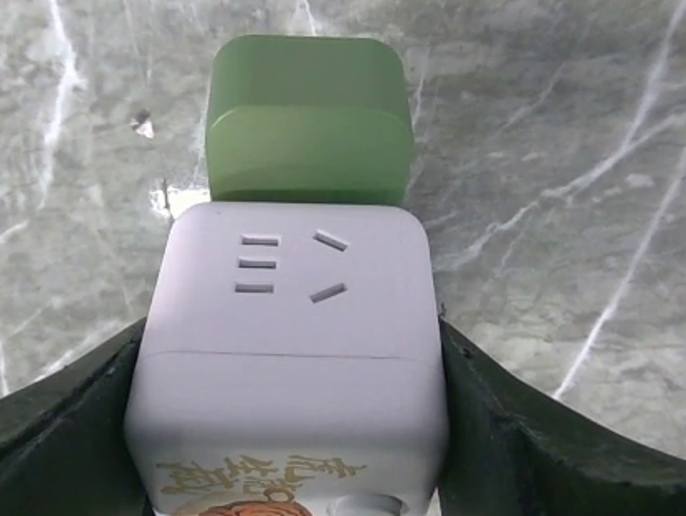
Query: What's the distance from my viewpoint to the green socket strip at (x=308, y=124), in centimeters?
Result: 14.3 centimeters
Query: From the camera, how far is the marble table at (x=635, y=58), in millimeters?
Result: 225 millimeters
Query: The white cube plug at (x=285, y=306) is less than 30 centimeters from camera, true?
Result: yes
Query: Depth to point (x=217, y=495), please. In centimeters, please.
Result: 11.8 centimeters
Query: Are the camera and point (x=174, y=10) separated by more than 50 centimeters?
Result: no
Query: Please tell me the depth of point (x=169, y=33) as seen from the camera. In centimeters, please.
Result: 26.3 centimeters
